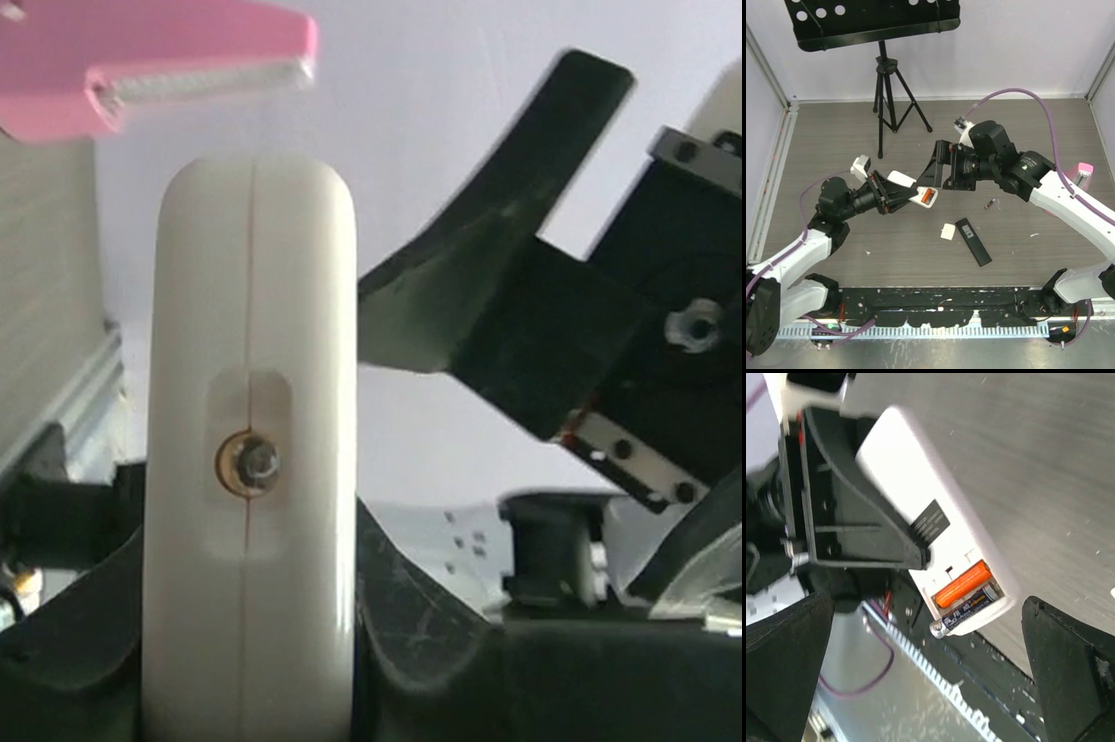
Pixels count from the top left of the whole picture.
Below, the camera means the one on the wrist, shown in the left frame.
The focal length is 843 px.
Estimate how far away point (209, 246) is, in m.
0.072
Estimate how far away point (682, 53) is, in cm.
70.6
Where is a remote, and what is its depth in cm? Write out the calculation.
Position in the image: (252, 400)
Endpoints: (149, 476), (355, 479)
Span in pixels = sqrt((355 - 149)^2 + (479 - 476)^2) = 206 px
Actual span ≈ 1.8 cm
Depth = focal length * actual span / span in pixels = 843 * 1.8 / 206 = 7.4 cm
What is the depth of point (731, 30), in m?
0.696
